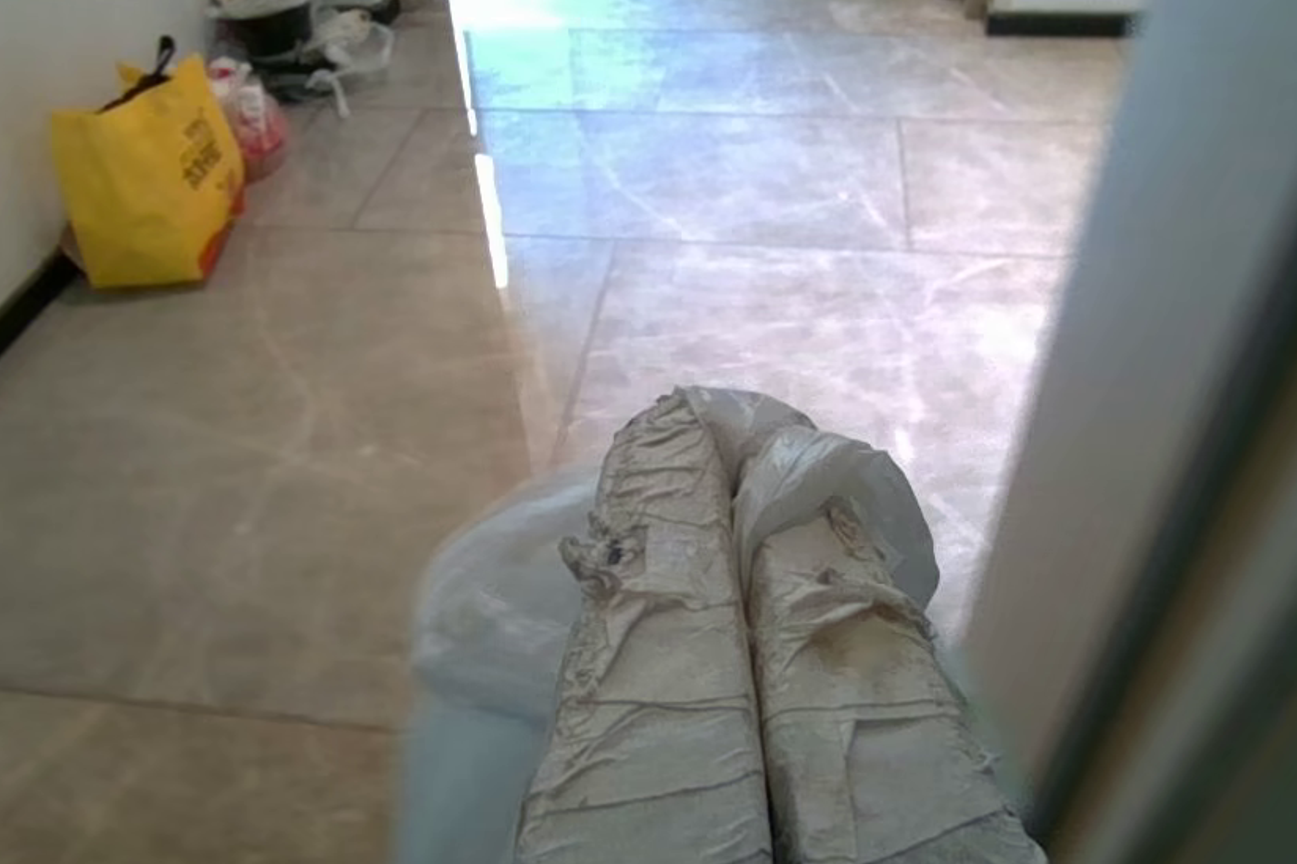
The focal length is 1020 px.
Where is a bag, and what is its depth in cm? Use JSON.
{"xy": [145, 155], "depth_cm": 131.1}
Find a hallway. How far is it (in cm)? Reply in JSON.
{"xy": [698, 166], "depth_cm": 163.3}
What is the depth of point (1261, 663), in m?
0.337
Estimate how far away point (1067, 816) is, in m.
0.497
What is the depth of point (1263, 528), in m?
0.327
